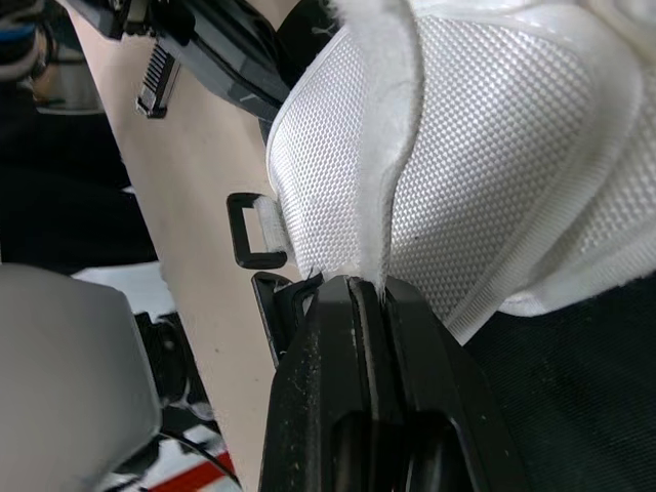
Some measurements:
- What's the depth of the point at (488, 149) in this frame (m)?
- The distance between the camera and the point at (488, 149) comes out to 0.089 m.
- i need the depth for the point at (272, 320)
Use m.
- Looking through the camera, the point at (272, 320) is about 0.119 m away.
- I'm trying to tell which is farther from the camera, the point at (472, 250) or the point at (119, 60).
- Between the point at (472, 250) and the point at (119, 60), the greater distance from the camera belongs to the point at (119, 60).
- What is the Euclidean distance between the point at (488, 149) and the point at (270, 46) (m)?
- Taking depth into account, the point at (488, 149) and the point at (270, 46) are 0.094 m apart.
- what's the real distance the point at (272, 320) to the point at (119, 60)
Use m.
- The point at (119, 60) lies at a distance from the point at (272, 320) of about 0.301 m.
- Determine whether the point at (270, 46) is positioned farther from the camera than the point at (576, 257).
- yes
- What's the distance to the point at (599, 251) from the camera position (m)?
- The point at (599, 251) sits 0.082 m from the camera.
